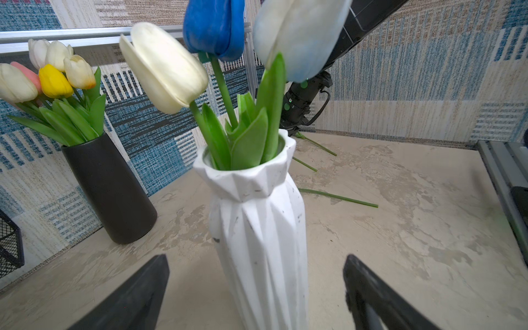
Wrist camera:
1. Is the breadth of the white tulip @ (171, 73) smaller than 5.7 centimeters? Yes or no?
yes
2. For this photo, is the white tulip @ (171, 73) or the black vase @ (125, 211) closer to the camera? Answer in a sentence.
Between the black vase @ (125, 211) and the white tulip @ (171, 73), the nearer to the camera turns out to be the white tulip.
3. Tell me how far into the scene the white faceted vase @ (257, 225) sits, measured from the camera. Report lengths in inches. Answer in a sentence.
In this image, the depth of the white faceted vase @ (257, 225) is roughly 4.7 inches.
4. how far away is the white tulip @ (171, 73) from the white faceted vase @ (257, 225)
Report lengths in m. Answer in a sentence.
The segment joining the white faceted vase @ (257, 225) and the white tulip @ (171, 73) has a length of 0.094 meters.
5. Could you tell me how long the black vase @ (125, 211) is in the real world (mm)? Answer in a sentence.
The longest measurement of the black vase @ (125, 211) is around 209 millimeters.
